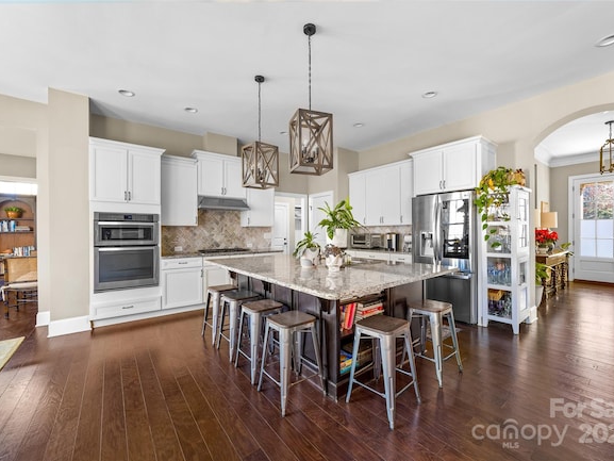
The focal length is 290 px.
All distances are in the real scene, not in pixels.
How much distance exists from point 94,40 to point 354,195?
4350 mm

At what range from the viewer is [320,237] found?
641 centimetres

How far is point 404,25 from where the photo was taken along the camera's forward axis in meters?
2.36

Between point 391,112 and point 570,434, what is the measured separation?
3.84 meters

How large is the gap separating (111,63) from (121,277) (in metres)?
2.52

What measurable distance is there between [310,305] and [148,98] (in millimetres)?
3382

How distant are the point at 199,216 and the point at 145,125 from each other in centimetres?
163

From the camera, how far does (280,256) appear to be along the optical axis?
3.88 meters

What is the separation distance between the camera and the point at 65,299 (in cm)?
367

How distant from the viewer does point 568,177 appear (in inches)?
257

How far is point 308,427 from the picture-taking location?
183 centimetres

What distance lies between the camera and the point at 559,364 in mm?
2518

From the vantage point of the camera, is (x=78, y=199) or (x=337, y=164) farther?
(x=337, y=164)

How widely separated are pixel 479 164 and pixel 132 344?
4.65 m

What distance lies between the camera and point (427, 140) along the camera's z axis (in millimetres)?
4779

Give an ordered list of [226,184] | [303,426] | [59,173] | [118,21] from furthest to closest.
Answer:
1. [226,184]
2. [59,173]
3. [118,21]
4. [303,426]

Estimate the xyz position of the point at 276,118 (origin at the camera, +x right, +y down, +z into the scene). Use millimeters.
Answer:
(-451, -1686, 4384)

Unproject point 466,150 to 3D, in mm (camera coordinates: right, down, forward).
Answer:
(2121, -1057, 3731)

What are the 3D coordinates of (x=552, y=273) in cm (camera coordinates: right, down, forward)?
(477, 82, 539)

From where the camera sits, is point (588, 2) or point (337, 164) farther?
point (337, 164)

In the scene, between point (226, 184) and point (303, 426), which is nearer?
point (303, 426)

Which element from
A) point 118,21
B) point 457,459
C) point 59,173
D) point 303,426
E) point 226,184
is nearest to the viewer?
point 457,459

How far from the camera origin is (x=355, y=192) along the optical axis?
5757 mm
